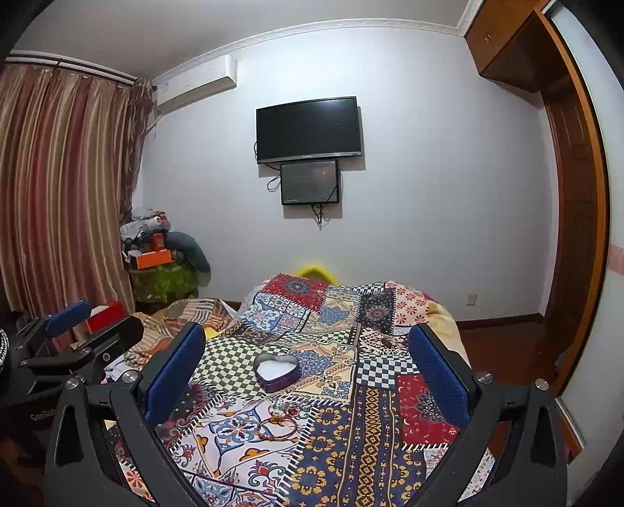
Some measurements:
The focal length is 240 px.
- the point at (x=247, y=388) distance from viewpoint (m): 0.44
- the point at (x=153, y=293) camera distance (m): 1.58
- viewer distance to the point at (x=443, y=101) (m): 1.25
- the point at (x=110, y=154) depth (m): 1.48
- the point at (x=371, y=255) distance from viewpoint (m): 1.64
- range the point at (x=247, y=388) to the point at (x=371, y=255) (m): 1.36
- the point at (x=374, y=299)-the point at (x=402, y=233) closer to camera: point at (x=374, y=299)
